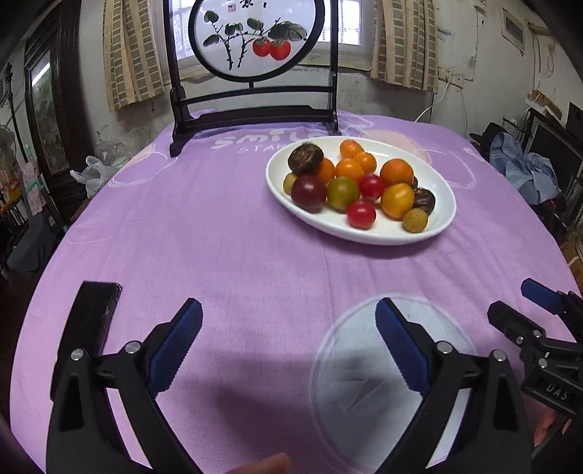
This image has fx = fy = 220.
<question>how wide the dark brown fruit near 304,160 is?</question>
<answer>around 4.2 cm</answer>
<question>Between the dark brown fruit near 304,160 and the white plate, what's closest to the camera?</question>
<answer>the white plate</answer>
